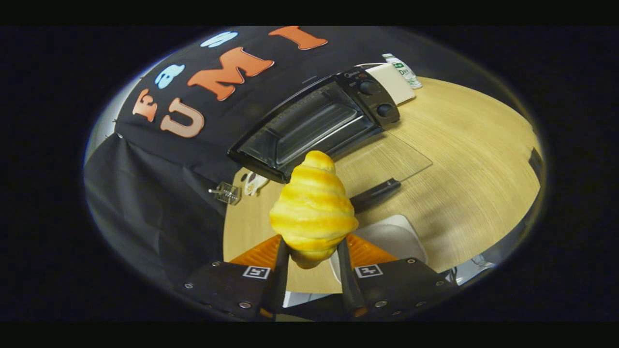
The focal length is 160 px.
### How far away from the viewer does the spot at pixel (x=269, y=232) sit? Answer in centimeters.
40.0

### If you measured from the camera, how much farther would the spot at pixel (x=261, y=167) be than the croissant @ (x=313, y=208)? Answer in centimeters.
25.5

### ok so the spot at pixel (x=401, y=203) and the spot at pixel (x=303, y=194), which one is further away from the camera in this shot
spot at pixel (x=401, y=203)

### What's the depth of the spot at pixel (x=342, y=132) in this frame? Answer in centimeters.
33.3

